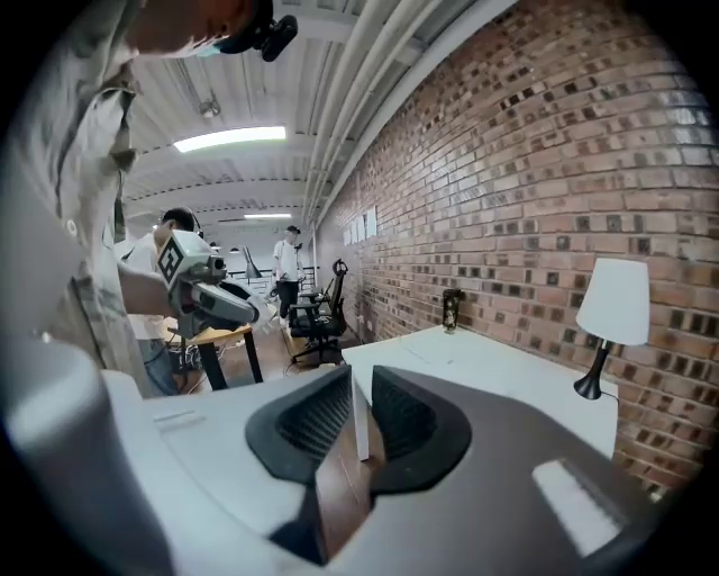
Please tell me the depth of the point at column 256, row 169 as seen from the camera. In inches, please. 109.6 inches
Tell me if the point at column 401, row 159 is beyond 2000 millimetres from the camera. No
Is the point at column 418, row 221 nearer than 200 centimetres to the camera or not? Yes
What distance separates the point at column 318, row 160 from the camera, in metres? 2.210 metres
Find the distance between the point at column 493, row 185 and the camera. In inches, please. 21.6 inches
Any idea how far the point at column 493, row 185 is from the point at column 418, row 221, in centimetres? 52.8 centimetres
